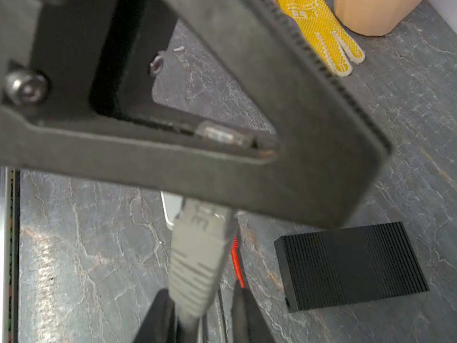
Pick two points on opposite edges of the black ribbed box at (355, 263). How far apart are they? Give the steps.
Real size: about 14.3 cm
Opposite edges: (281, 274), (415, 255)
Apparent size = sqrt((415 - 281)^2 + (274 - 255)^2) = 135 px
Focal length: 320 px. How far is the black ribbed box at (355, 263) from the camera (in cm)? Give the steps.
Distance from the camera = focal length * real size / apparent size = 320 * 14.3 / 135 = 33.9 cm
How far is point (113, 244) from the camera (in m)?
0.348
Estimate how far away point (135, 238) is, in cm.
35.3
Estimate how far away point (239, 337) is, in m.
0.074
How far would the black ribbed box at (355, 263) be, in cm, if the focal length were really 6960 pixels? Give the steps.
Distance from the camera = focal length * real size / apparent size = 6960 * 14.3 / 135 = 737.2 cm
